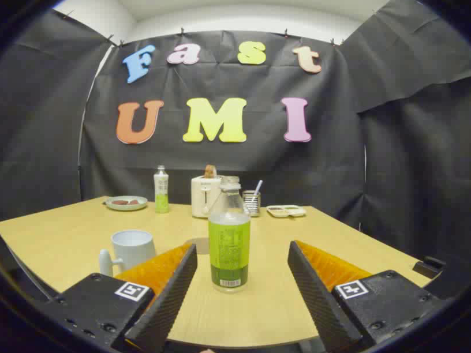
Q: More than 5.1 inches wide: is that true of the juice bottle at [229, 237]? (yes/no)
A: no
Q: Need to know the nearer one: the shallow tray at [286, 211] or the juice bottle at [229, 237].
A: the juice bottle
Q: Is it the toaster at [206, 195] or the wooden table at [266, 305] that's closer to the camera?
A: the wooden table
Q: Quick one: depth of the white cup at [131, 248]? Roughly is fine. Write numbers in words.
A: nine inches
